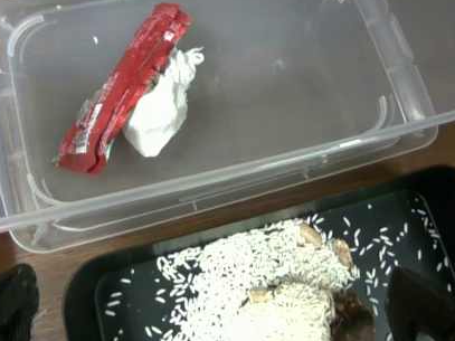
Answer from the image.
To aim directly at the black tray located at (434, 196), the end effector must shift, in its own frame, down.
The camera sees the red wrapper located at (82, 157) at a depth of 212 millimeters.
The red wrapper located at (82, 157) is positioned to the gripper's left.
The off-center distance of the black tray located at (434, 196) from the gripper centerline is 161 millimeters right.
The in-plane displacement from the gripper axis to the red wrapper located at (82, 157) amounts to 76 millimeters left and 21 millimeters down.
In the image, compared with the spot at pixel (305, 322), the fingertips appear higher.
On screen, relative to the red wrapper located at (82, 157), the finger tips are lower.
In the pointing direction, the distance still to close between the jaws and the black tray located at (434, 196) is 154 millimeters.
